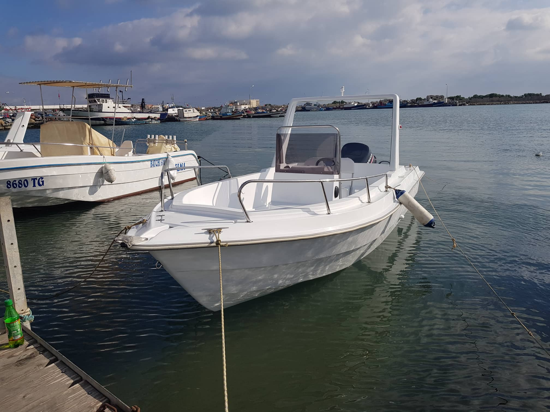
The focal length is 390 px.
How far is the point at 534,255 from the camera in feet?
22.2

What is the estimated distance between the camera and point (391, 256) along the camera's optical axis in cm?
703

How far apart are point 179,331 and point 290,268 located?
155 cm

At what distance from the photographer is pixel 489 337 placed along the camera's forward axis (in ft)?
15.0

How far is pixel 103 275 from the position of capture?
6383 mm

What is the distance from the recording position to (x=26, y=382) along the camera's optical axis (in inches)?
128

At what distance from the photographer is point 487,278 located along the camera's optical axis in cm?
604

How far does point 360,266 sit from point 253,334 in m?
2.59

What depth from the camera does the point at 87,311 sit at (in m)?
5.22

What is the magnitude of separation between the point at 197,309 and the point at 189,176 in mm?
11480

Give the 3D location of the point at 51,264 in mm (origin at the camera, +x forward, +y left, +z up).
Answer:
(6914, 3989, -1042)

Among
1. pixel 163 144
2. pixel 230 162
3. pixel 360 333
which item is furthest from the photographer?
pixel 230 162

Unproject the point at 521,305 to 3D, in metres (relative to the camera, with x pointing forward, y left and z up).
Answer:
(5.24, -3.34, -1.34)

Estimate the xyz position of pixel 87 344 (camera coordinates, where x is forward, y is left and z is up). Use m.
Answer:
(4.47, 2.16, -1.60)

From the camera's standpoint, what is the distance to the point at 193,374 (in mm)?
3979

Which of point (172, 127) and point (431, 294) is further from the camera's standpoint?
point (172, 127)

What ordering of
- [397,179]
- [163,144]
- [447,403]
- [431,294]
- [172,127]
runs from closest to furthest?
[447,403], [431,294], [397,179], [163,144], [172,127]

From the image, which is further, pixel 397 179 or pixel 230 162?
pixel 230 162

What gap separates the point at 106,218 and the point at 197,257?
6.91 m

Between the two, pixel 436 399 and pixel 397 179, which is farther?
pixel 397 179

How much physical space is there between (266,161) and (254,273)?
14.6m

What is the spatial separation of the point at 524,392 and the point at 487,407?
1.61 feet

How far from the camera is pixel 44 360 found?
354cm
